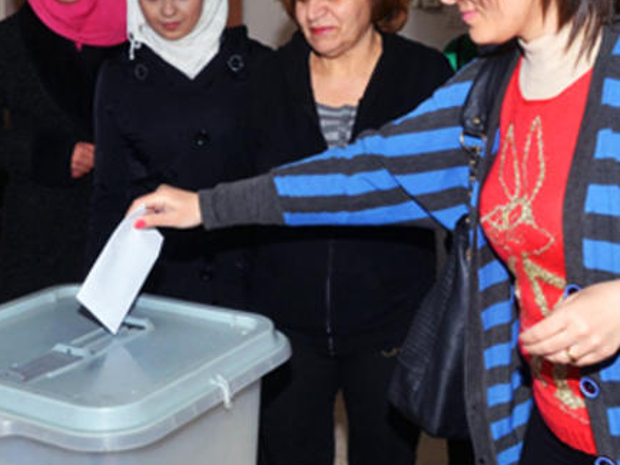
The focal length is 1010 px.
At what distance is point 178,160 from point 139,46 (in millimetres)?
286

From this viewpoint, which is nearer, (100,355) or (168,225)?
(100,355)

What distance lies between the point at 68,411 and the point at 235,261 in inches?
39.0

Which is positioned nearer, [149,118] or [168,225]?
[168,225]

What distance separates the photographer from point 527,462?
131cm

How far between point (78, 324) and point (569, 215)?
62 centimetres

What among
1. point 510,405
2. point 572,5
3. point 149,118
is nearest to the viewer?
point 572,5

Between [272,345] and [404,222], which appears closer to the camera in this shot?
[272,345]

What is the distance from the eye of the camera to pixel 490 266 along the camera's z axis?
4.25 feet

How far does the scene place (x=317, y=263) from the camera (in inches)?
72.8

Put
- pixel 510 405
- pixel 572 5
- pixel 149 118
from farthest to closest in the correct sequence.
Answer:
pixel 149 118 → pixel 510 405 → pixel 572 5

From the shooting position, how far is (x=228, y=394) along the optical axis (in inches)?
45.0

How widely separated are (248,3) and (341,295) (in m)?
3.41

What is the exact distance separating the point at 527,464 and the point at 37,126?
1.49 metres

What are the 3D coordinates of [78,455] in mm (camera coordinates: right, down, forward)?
(-241, 233, 1045)

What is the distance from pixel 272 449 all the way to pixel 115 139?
0.70 meters

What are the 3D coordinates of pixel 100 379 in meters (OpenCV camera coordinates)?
(-0.23, 0.16, 1.10)

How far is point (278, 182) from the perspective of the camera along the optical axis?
147 cm

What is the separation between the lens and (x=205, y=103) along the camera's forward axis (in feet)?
6.65

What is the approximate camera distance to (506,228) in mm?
1207

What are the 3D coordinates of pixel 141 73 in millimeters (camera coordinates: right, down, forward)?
(-348, -327, 2058)

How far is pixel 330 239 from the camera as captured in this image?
1.85 m

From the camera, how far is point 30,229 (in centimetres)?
236
